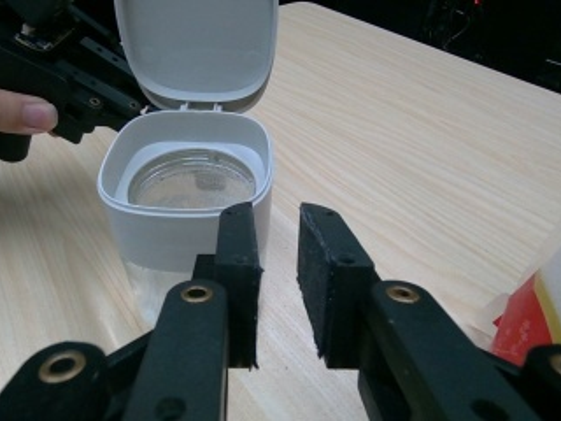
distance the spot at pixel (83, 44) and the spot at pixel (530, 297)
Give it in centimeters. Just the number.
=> 26.3
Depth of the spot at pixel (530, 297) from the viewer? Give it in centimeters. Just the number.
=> 18.3
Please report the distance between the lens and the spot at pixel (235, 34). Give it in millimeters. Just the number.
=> 195
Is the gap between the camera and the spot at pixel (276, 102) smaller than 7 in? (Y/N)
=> N
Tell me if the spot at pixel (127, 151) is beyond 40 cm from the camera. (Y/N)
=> N
